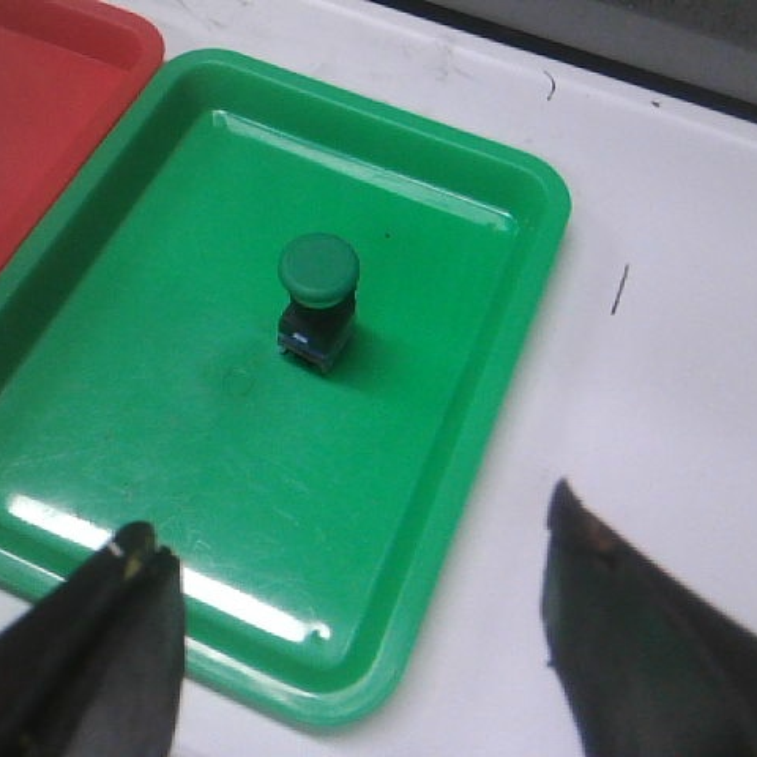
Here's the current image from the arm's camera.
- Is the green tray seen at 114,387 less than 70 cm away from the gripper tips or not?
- Yes
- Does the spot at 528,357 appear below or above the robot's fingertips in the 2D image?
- Above
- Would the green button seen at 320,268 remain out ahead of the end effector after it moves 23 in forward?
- No
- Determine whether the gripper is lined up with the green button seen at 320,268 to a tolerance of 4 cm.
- Yes
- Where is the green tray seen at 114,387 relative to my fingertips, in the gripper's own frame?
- 12.2 cm left / 8.2 cm down / 27.0 cm forward
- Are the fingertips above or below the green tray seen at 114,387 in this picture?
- Below
